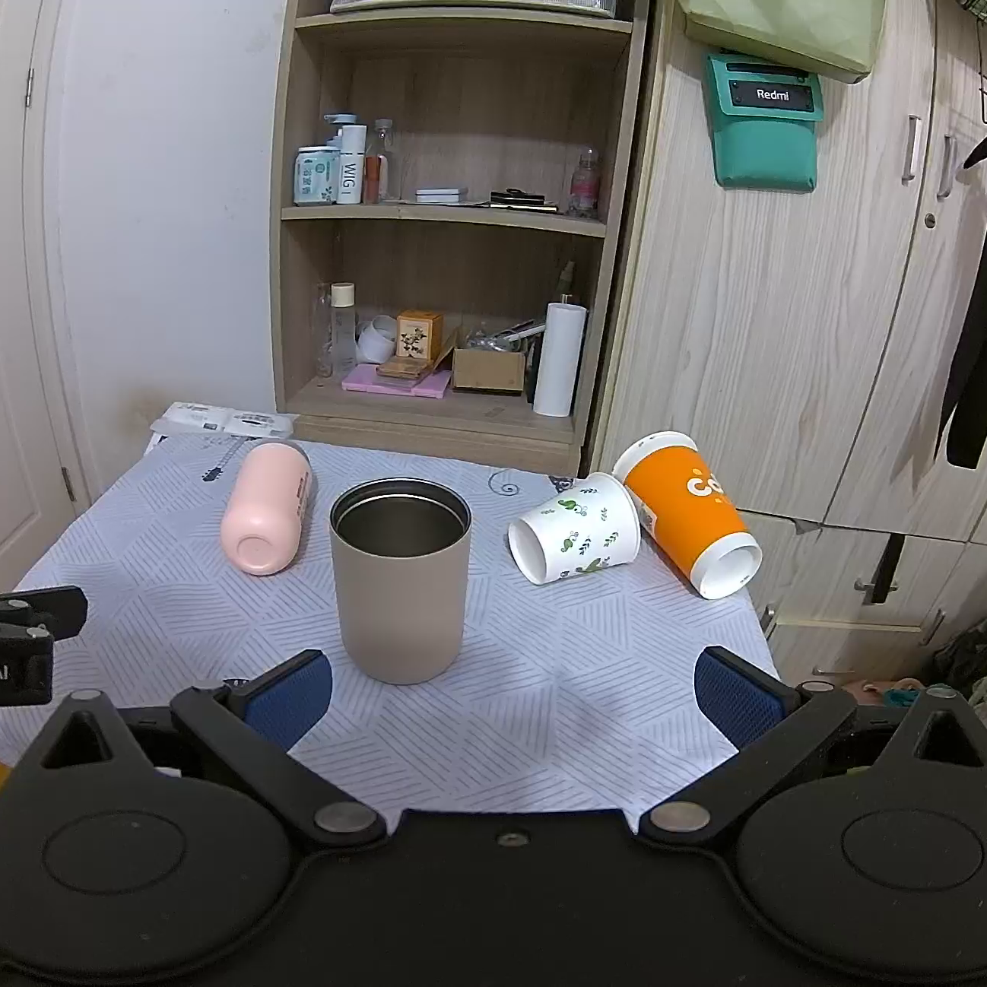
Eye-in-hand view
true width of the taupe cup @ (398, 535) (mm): 70
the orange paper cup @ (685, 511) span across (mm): 67
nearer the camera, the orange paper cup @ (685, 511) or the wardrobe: orange paper cup
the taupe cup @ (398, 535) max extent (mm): 119
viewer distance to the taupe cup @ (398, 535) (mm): 324
